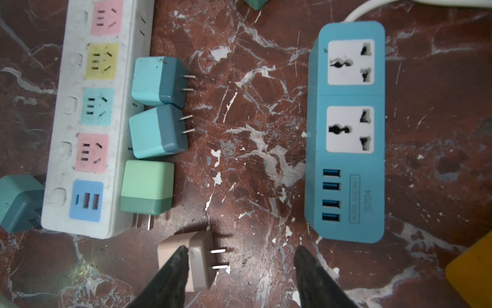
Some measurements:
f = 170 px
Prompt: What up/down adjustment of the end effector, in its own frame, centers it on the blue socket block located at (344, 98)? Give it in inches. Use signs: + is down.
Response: -2.5

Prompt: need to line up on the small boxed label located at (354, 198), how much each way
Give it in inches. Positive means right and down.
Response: [3.4, -0.1]

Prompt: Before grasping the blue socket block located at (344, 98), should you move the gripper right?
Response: Yes

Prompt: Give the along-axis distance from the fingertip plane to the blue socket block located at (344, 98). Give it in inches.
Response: 3.1

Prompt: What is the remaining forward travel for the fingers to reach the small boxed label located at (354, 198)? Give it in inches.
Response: 1.6

